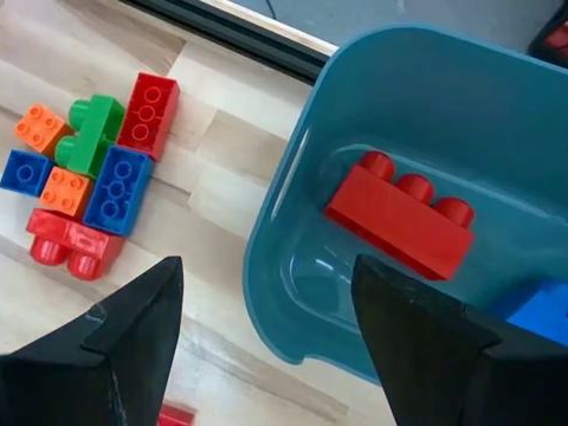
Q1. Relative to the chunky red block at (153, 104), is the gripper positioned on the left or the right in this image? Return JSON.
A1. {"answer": "right"}

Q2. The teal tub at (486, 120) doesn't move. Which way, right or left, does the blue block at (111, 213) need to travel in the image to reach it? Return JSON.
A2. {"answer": "right"}

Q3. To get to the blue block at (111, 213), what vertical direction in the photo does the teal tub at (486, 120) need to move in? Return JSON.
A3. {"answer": "down"}

